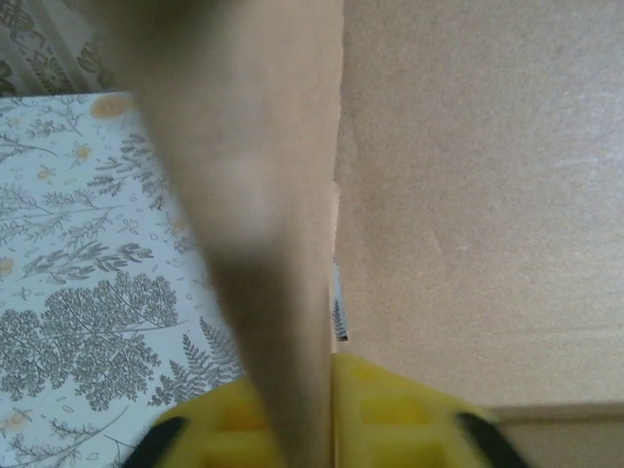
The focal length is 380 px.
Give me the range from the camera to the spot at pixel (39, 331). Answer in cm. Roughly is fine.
29
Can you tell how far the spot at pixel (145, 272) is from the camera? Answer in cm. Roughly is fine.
32
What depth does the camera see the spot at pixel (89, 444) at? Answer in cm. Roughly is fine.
26
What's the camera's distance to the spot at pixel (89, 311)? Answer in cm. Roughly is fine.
30
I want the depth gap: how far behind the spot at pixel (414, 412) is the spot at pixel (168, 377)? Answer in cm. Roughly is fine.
21
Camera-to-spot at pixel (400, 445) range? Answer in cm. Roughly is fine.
6
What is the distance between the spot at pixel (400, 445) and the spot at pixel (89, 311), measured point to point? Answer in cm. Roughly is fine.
32
